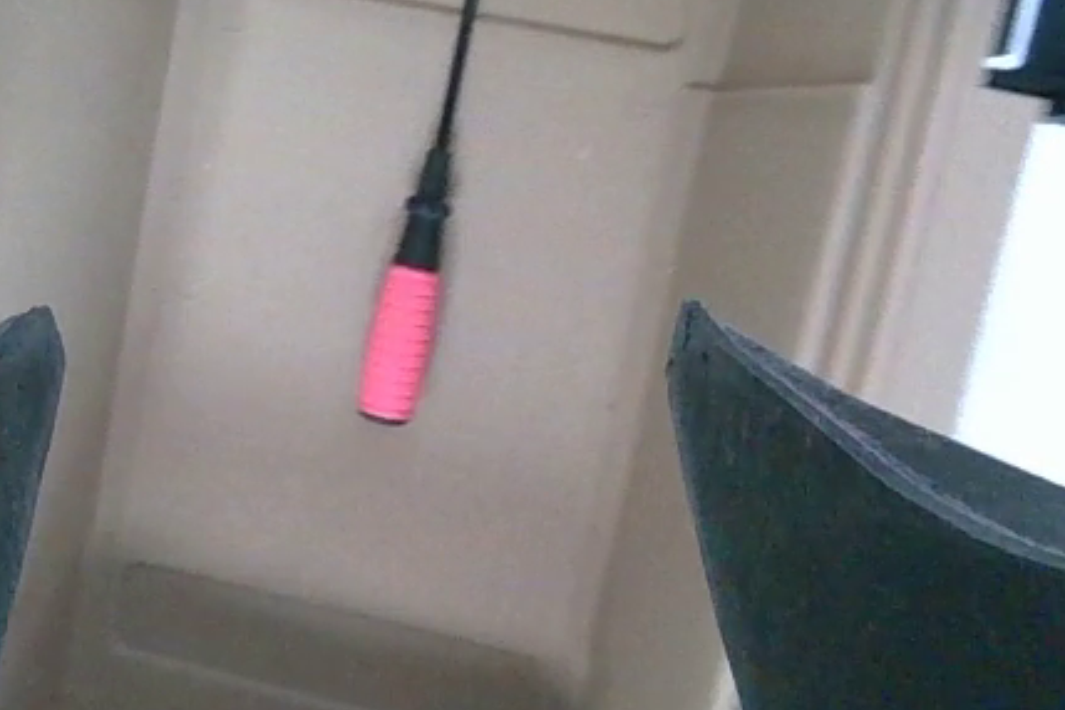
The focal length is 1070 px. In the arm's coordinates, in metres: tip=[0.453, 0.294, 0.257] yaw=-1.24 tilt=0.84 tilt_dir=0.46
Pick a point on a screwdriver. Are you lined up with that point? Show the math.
Screwdriver: pixel (405, 319)
Where the gripper would land if it went straight down: (462, 222)
Gap right in the image ≈ -0.019 m
Gap up in the image ≈ -0.033 m
Image right, in the arm's axes = (cos(yaw), sin(yaw)) = (cos(-1.24), sin(-1.24)) = (0.325, -0.946)
Image up, in the arm's axes = (-sin(yaw), cos(yaw)) = (0.946, 0.325)
Move = gap right × image right + gap up × image up = -0.019 × (0.325, -0.946) + (-0.033) × (0.946, 0.325) = (-0.037, 0.007) m
New position = tip + move = (0.453, 0.294) + (-0.037, 0.007) = (0.416, 0.301) m
Length of the move = √((-0.037)² + 0.007²) = 0.038 m
Lined up (within 0.02 m)? 0.038 ≥ 0.02, so no
